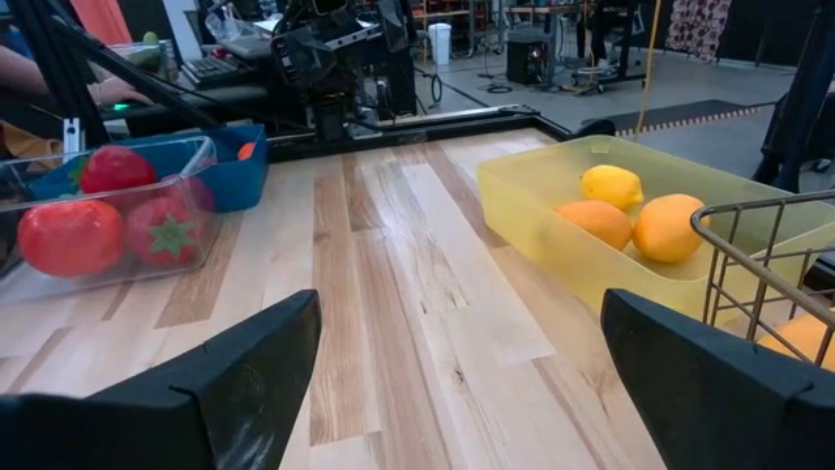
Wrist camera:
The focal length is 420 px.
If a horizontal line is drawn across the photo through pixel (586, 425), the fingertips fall above it.
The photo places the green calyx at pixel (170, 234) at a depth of 0.408 m.
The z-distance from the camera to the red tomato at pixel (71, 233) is 0.383 m.
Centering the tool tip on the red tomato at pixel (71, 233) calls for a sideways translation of 0.335 m left.
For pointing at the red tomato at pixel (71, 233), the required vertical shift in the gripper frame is down.
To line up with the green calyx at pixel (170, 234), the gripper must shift left.
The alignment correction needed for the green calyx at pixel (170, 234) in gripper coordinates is 0.258 m left and 0.084 m down.
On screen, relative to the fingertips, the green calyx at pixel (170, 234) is higher.
